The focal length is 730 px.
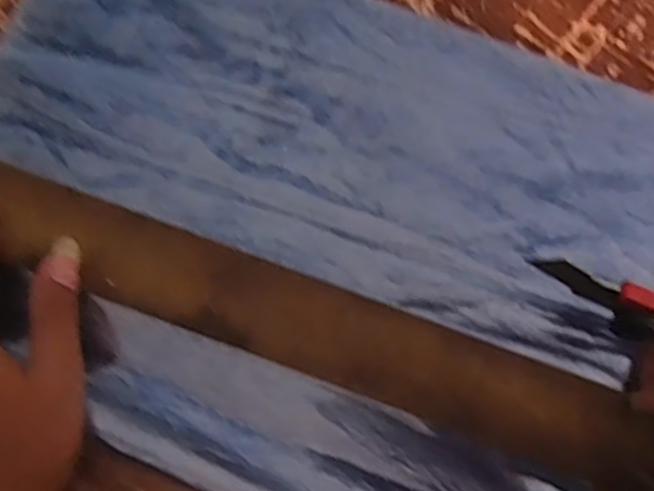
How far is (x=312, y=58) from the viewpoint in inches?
15.70

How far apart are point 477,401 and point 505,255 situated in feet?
0.250

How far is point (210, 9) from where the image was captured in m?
0.406

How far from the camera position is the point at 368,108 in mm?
392

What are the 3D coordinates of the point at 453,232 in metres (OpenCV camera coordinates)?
(0.066, -0.006, 0.377)

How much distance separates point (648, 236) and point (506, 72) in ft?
0.374

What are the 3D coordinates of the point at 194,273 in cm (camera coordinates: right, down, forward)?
(-6.7, 1.5, 37.4)

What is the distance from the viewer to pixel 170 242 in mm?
380

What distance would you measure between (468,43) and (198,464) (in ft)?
0.851

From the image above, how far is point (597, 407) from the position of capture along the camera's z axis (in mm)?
357

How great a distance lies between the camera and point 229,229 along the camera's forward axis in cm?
37.9

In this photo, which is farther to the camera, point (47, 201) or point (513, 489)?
point (47, 201)

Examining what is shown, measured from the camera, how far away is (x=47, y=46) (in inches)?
16.01

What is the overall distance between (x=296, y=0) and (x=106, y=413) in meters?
0.238

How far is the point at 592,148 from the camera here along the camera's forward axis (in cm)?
38.2

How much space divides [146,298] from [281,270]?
0.069m

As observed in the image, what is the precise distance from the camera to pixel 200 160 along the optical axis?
0.389 metres

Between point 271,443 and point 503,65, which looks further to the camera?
point 503,65

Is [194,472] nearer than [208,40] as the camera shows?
Yes

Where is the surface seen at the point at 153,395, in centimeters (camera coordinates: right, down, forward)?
(-8.6, 7.5, 36.4)

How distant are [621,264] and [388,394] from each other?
0.457 feet
